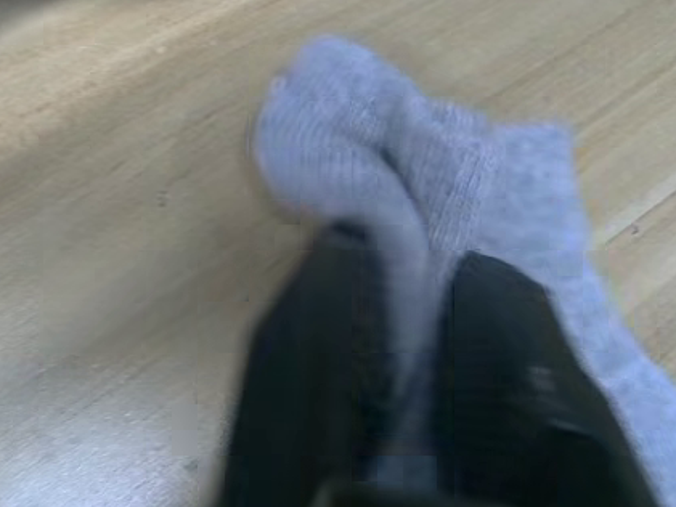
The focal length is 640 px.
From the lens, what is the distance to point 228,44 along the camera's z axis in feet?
0.388

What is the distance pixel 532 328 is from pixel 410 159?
36 millimetres

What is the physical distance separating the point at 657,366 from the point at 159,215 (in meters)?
0.093

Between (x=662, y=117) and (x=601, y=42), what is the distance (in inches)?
0.83

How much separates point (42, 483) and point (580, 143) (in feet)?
0.377

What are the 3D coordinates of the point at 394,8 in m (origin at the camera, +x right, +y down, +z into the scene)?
(0.012, -0.051, 0.129)

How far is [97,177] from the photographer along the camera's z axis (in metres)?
0.109

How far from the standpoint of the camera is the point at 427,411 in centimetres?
8.5

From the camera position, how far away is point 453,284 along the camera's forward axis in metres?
0.085

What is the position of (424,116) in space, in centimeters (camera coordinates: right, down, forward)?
(1.4, -2.3, 10.4)

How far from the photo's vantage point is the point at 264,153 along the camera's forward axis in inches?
4.02

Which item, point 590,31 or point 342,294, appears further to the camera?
point 590,31

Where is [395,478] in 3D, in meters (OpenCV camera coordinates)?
(0.008, 0.030, 0.085)

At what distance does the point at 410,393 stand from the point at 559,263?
3.9 cm

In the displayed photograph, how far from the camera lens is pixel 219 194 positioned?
110 mm

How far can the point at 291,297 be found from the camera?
0.076 meters

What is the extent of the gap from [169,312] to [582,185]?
0.272 ft

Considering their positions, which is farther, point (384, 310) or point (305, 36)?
point (305, 36)

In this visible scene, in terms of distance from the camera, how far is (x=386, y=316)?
0.089m

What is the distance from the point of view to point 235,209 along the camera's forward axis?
0.358 ft
